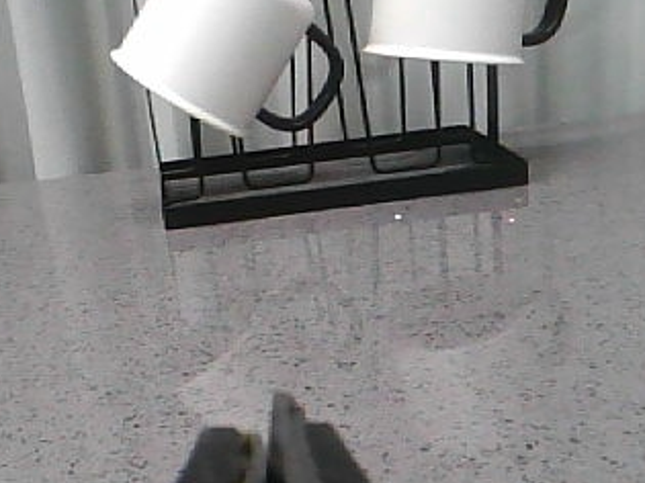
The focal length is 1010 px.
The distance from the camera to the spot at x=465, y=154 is 67.8 centimeters.
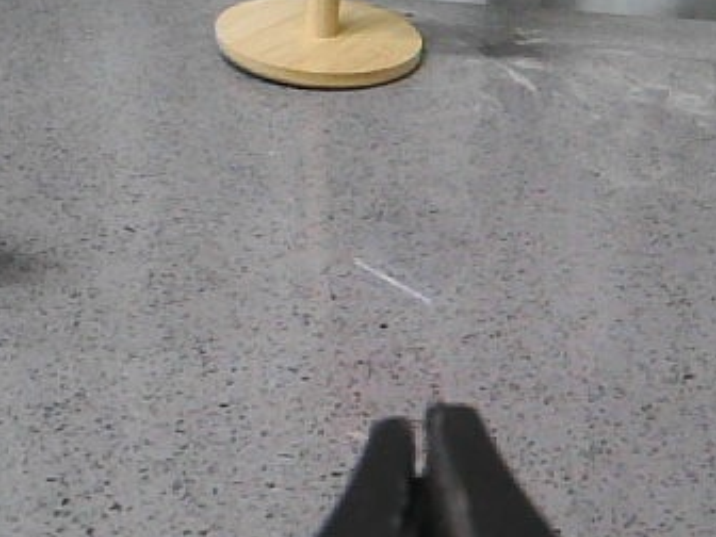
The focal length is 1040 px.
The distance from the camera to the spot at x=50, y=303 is 39.2 centimeters.
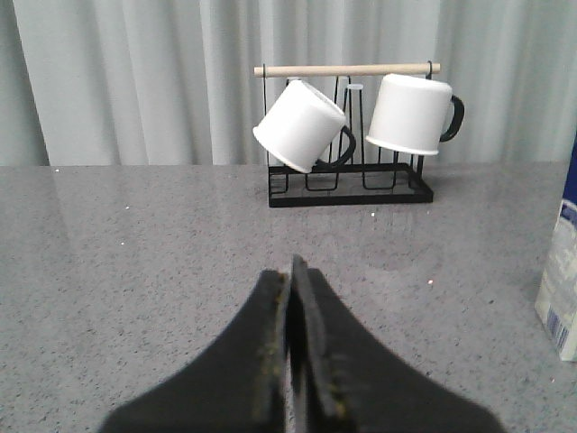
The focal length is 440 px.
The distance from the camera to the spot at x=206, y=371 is 6.9 centimeters.
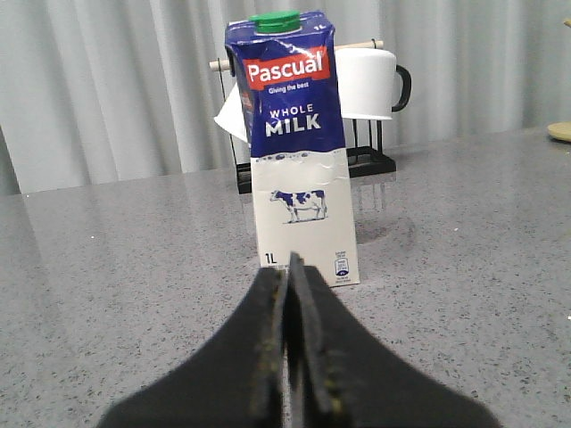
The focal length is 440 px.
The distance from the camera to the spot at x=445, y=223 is 43.7 centimeters.
